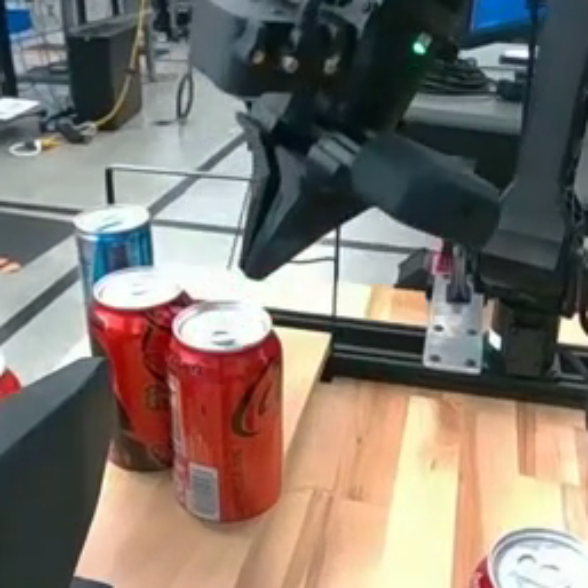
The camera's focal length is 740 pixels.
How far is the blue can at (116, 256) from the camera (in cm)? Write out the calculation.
Physical size ≈ 4.8 cm
Edges: (81, 261), (151, 252)
Size in pixels = √((151 - 81)² + (261 - 252)²) = 71 px
Distance from the camera = focal length × physical size / size in pixels = 740 × 4.8 / 71 = 50.0 cm
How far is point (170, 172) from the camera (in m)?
3.692
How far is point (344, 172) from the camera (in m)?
0.332
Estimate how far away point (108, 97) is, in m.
4.454
